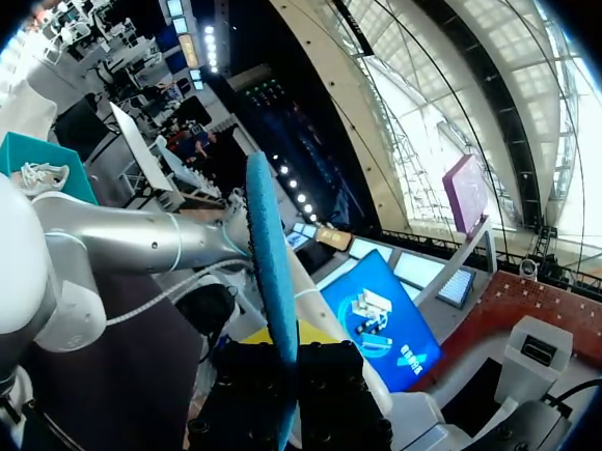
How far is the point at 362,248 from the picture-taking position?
499.8cm

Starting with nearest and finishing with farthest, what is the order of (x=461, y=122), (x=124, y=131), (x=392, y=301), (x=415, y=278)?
(x=392, y=301) < (x=124, y=131) < (x=415, y=278) < (x=461, y=122)

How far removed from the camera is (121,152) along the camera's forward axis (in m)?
2.673

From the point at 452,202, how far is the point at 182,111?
23.213 ft

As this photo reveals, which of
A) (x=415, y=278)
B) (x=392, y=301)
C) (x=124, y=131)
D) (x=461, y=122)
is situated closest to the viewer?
(x=392, y=301)

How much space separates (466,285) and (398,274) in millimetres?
1323

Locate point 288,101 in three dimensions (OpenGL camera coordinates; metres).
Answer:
(-0.370, 3.905, -6.081)

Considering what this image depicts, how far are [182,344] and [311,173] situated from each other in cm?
627.0

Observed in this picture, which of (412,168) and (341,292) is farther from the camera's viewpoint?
(412,168)

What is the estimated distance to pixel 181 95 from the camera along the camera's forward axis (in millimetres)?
5178

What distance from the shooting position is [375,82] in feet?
15.622

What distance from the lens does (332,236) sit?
19.576ft

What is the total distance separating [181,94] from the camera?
5178 mm

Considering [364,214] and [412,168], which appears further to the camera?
[364,214]

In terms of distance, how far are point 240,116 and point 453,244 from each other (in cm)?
662.4

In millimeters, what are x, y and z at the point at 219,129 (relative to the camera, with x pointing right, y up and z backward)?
(-2433, 2960, -5887)

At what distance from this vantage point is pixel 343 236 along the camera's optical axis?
5772 millimetres

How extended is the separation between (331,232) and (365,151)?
2.462m

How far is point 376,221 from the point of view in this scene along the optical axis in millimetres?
6492

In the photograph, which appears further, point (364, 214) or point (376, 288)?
point (364, 214)

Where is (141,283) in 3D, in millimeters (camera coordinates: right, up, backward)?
(-653, -231, -705)

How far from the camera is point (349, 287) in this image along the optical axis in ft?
4.342

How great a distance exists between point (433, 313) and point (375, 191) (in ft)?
13.991
